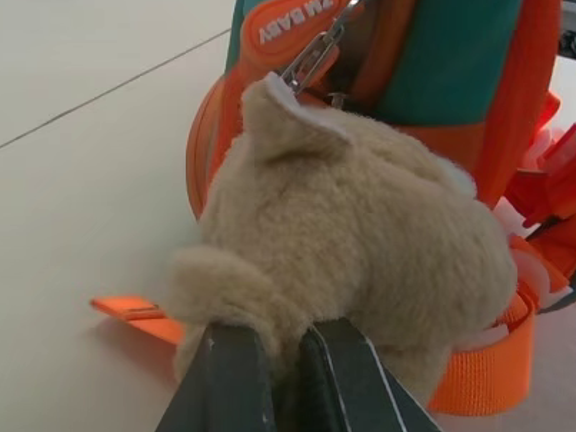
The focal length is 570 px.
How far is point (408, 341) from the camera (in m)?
0.100
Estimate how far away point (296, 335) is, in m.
0.086
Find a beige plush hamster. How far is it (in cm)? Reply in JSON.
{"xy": [358, 246], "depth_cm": 9.3}
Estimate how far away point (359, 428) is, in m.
0.065
